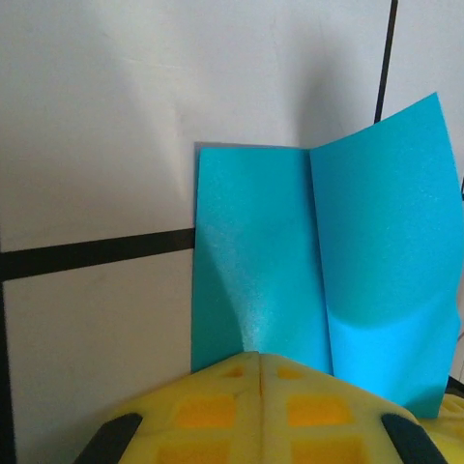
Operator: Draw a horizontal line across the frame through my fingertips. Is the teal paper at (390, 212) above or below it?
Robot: above
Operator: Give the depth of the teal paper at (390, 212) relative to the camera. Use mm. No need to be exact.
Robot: approximately 84mm
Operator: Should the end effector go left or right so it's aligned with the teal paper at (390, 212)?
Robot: right
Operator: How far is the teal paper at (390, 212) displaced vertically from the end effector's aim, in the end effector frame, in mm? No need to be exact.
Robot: 39mm up
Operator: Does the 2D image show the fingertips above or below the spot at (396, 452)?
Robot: above
